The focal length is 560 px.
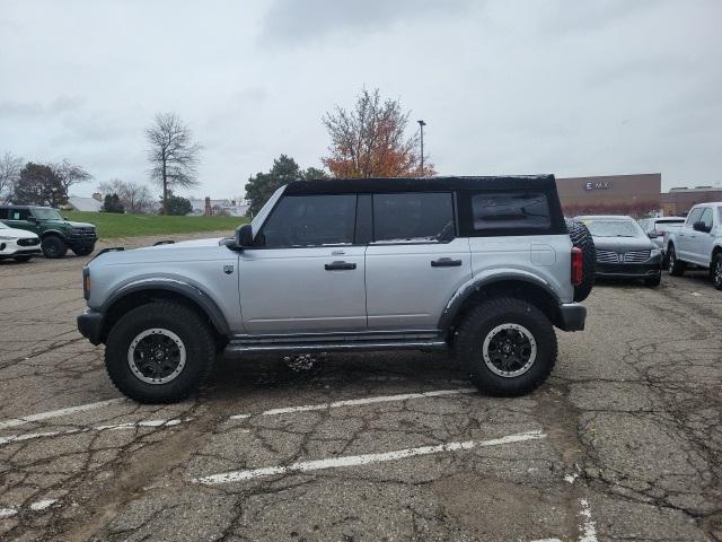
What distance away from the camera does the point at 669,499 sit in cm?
305

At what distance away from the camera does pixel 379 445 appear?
380 cm

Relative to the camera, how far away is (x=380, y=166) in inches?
960

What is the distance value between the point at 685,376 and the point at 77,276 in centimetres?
1425

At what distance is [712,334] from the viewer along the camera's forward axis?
7.00 metres

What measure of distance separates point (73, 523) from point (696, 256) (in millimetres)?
12868

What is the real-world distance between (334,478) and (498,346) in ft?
6.36

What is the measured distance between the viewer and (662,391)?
4820 millimetres

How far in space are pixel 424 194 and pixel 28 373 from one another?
436 cm

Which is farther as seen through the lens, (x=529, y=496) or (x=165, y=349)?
(x=165, y=349)

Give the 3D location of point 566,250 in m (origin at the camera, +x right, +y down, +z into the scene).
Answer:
(1.72, -0.17, 4.71)

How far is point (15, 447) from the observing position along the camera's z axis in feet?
12.7

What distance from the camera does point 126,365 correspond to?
457cm

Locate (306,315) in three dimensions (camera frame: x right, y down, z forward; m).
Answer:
(-0.45, 0.37, 4.67)

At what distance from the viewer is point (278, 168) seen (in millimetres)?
72500

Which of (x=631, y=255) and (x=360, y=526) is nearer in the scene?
(x=360, y=526)

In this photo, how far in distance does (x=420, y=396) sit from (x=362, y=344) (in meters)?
0.68

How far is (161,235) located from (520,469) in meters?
36.5

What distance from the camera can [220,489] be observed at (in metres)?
3.24

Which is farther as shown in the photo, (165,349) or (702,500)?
(165,349)

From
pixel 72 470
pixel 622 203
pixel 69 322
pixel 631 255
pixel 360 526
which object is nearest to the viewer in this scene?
pixel 360 526

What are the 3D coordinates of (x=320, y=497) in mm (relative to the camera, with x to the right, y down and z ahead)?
(-222, 1252, 3127)

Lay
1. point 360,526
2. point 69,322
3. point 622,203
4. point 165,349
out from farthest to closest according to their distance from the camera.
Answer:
point 622,203 > point 69,322 > point 165,349 > point 360,526
